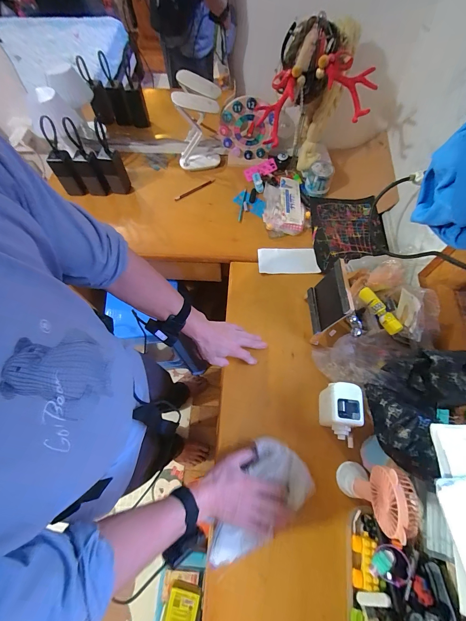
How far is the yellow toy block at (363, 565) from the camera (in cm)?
50.6
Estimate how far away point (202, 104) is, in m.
0.84
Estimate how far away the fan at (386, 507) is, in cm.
47.3
